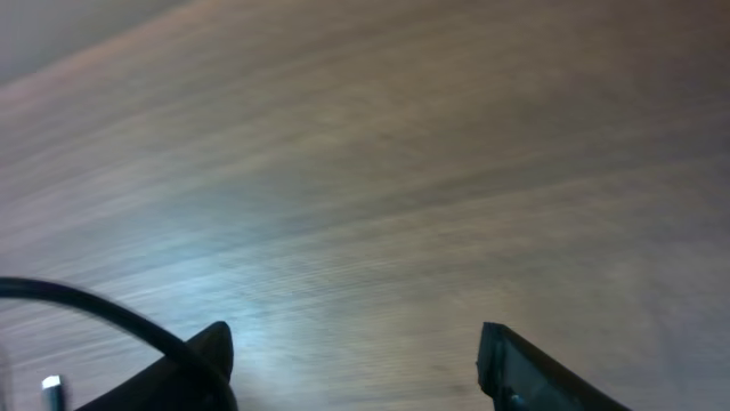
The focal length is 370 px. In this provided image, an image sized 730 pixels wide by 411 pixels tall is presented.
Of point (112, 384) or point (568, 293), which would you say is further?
point (112, 384)

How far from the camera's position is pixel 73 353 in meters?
0.267

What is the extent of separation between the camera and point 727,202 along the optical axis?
0.177 meters

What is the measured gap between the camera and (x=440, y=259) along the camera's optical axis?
20.9 cm

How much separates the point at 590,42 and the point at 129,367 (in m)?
0.360

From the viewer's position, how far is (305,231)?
0.238m

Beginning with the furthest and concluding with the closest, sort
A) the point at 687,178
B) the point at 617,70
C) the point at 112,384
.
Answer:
the point at 112,384 > the point at 617,70 > the point at 687,178

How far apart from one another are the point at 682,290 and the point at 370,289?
15.4cm

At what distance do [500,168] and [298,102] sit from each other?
14.6 centimetres

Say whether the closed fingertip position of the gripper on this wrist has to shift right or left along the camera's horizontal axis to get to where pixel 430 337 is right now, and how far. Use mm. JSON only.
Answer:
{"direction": "right", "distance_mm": 38}

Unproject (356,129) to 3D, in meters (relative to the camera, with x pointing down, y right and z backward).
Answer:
(-0.050, -0.003, -0.246)

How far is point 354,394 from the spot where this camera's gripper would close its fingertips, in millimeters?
130

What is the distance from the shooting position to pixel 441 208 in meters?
0.217

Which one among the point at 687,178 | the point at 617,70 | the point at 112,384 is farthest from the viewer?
the point at 112,384

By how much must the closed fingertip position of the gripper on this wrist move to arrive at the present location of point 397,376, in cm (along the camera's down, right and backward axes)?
(5.8, 2.0, -10.5)

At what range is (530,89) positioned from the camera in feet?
0.719

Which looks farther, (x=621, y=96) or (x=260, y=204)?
(x=260, y=204)

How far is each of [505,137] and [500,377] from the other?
0.534ft

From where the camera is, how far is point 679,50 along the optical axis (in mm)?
201

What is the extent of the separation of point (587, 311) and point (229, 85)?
0.281 metres

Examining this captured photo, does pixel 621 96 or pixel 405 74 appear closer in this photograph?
pixel 621 96

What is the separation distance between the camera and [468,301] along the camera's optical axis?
199 millimetres

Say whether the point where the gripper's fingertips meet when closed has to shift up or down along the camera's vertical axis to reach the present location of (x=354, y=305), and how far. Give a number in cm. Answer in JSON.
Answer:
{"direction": "down", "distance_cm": 2.4}

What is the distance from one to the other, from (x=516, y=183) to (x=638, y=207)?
0.196ft

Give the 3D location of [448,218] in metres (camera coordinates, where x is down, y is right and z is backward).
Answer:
(0.008, 0.051, -0.214)

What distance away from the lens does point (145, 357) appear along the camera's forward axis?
249 millimetres

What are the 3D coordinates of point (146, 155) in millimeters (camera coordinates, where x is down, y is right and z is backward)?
(-39, -173, -296)
